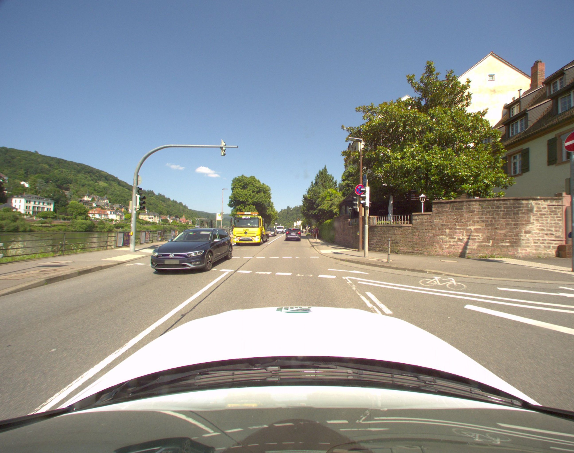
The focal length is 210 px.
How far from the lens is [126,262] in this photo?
9366 millimetres

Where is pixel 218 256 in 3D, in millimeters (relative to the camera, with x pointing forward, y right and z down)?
(8693, -2945, 1260)

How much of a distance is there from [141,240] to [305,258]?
44.2 ft

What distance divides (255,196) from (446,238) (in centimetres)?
5607

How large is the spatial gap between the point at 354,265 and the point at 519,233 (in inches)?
267

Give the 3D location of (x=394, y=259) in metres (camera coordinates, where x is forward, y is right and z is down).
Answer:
(8.87, 4.28, 1.40)

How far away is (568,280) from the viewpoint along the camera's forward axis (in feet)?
17.4

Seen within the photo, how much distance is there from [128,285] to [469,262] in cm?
1109

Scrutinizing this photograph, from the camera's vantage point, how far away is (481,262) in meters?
7.81

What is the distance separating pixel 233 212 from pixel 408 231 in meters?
57.8

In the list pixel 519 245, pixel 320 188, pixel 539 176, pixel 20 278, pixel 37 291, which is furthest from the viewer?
pixel 320 188

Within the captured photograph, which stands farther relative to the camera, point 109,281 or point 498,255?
point 498,255

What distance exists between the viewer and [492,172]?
425 inches

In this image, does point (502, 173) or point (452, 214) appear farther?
point (502, 173)

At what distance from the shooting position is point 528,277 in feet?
18.6

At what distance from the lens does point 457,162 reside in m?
9.97

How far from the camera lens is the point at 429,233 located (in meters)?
9.83

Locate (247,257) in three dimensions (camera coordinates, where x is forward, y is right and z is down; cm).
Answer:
(1110, -223, 164)

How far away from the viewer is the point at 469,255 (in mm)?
9106

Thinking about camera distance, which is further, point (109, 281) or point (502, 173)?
point (502, 173)

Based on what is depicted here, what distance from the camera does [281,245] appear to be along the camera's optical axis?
59.9 ft

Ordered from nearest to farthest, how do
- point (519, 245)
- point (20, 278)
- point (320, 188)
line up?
point (20, 278)
point (519, 245)
point (320, 188)

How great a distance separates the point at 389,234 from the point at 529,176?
1006cm
